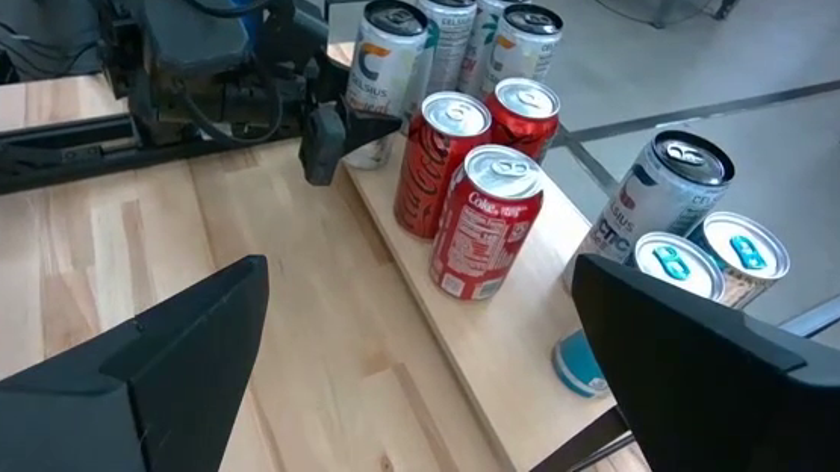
**Question:** Does the end effector need a leftward or rightward shift to align with the blue can at pixel (575, 365)?
**Answer:** right

**Question:** Does the end effector need a leftward or rightward shift to align with the canned beverage at pixel (743, 247)?
**Answer:** right

**Question:** Does the end effector need a leftward or rightward shift to align with the black-topped can at pixel (532, 24)?
**Answer:** right

